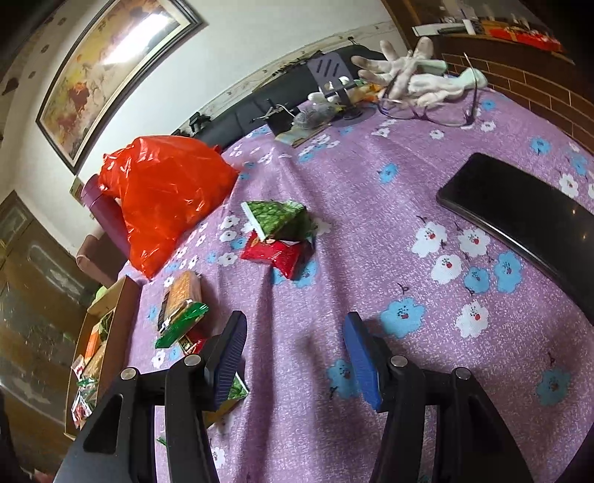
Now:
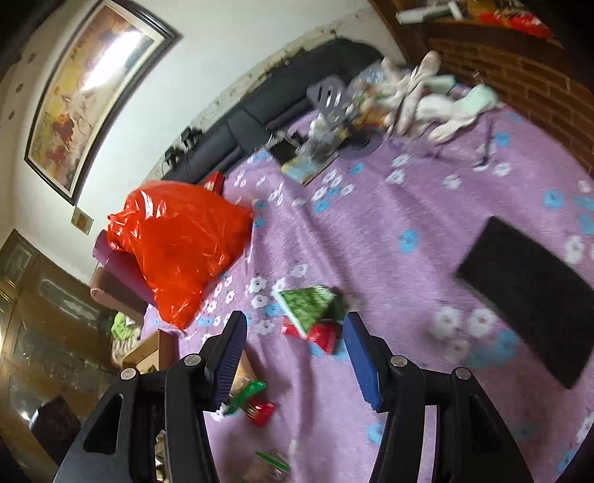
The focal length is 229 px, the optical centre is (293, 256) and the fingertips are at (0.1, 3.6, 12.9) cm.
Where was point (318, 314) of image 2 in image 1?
[283, 217]
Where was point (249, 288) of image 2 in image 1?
[220, 226]
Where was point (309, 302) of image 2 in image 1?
[275, 208]
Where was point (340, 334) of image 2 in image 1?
[306, 258]
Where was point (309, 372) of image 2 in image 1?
[266, 303]
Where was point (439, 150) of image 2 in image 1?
[427, 113]
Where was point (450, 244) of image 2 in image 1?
[432, 175]
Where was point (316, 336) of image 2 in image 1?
[277, 254]
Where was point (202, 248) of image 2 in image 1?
[185, 195]
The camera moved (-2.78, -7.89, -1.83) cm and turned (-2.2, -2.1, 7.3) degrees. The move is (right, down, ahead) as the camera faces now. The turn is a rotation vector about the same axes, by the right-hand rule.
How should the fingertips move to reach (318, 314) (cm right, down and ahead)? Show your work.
Same point in image 1: (283, 217)
Lens distortion: small
Corrected for the turn = (283, 217) rotated by (2.2, 2.1, -7.3) degrees = (286, 209)
Shift in y = 209 - 314 = -105 px
Pixels from centre = 209 - 256 = -47 px
Depth = (focal length × move down - pixels from centre × move ahead) / shift = (229 × (-7.89) - (-47) × (-1.83)) / (-105) = (-1806.81 - 86.01) / (-105) = -1892.82 / (-105) = 18.0 cm
Right of the camera = (x - centre x) × depth / focal length = (318 - 293) × 18.0 / 229 = 2.0 cm
Down from the camera = (y - centre y) × depth / focal length = (314 - 256) × 18.0 / 229 = 4.6 cm
From the fingertips = (right, down, depth) - fingertips = (2.0, 4.6, 18.0) - (0.1, 3.6, 12.9) = (1.9, 1.0, 5.1) cm
If I closed now, would that point be between the fingertips? no
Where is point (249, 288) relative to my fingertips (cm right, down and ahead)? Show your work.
Same point in image 1: (220, 226)
Lens distortion: small
Corrected for the turn = (220, 226) rotated by (2.2, 2.1, -7.3) degrees = (225, 226)
Shift in y = 226 - 288 = -62 px
Pixels from centre = 226 - 256 = -30 px
Depth = (focal length × move down - pixels from centre × move ahead) / shift = (229 × (-7.89) - (-30) × (-1.83)) / (-62) = (-1806.81 - 54.9) / (-62) = -1861.71 / (-62) = 30.0 cm
Right of the camera = (x - centre x) × depth / focal length = (249 - 293) × 30.0 / 229 = -5.8 cm
Down from the camera = (y - centre y) × depth / focal length = (288 - 256) × 30.0 / 229 = 4.2 cm
From the fingertips = (right, down, depth) - fingertips = (-5.8, 4.2, 30.0) - (0.1, 3.6, 12.9) = (-5.9, 0.6, 17.1) cm
If I closed now, would that point be between the fingertips? no
